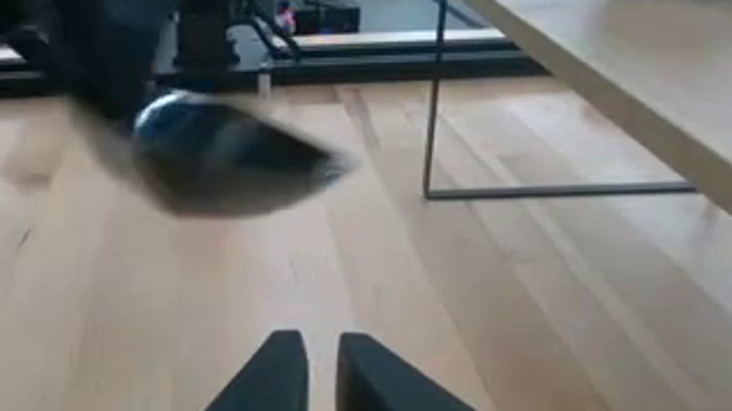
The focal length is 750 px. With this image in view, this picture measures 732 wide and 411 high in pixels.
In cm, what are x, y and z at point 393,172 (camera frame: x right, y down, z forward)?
(1.9, -2.4, 57.9)

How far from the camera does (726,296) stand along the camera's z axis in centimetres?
44.6

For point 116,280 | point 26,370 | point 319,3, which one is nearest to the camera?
point 26,370

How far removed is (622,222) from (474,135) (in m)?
0.167

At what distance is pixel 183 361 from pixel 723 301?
0.296 m

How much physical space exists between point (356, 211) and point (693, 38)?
21.8cm

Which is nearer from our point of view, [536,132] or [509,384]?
[509,384]

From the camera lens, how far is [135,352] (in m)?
0.366

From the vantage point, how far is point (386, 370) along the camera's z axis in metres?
0.091

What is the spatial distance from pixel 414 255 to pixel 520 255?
0.212 feet

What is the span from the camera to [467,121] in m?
0.678

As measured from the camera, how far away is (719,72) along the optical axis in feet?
1.194

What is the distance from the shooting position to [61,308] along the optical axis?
39.7cm

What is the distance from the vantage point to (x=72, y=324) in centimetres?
38.5

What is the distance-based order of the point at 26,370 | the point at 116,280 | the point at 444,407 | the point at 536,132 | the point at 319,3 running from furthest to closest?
the point at 319,3, the point at 536,132, the point at 116,280, the point at 26,370, the point at 444,407

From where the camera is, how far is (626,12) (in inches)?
18.41

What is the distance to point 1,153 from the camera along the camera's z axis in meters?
0.586

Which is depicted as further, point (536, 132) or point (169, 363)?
point (536, 132)

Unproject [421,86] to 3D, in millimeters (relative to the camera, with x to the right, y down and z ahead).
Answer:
(51, -115, 760)

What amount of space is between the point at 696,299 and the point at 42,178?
444mm

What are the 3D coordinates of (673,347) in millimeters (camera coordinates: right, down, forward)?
(153, 72, 400)

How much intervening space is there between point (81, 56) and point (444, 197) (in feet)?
1.161

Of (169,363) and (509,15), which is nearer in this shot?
(169,363)
